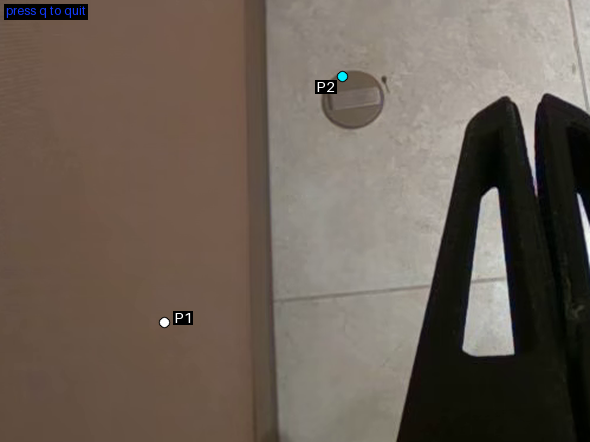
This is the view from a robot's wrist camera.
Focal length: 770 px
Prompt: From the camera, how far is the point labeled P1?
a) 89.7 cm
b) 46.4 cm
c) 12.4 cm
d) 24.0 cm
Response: b) 46.4 cm

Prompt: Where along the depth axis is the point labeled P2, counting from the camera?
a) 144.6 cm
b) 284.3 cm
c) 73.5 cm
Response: c) 73.5 cm

